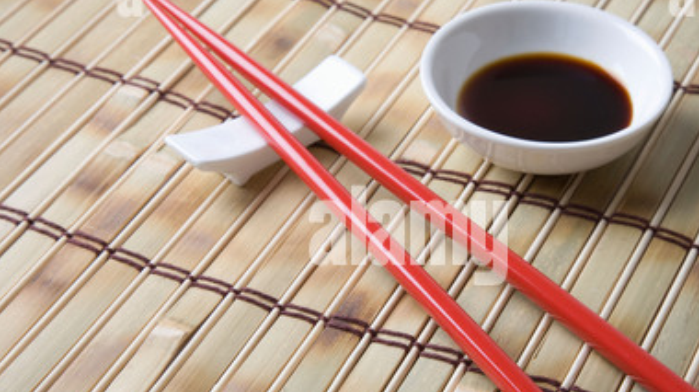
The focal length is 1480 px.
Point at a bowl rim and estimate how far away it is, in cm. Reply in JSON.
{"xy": [547, 8], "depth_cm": 47.7}
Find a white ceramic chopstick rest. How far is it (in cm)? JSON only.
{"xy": [249, 144], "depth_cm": 46.2}
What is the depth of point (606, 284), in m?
0.436
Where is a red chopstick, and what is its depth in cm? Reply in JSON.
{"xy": [464, 232], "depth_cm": 43.6}
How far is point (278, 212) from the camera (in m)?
0.460
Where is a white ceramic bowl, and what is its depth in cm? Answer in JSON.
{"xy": [550, 37], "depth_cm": 48.0}
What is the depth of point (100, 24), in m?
0.523
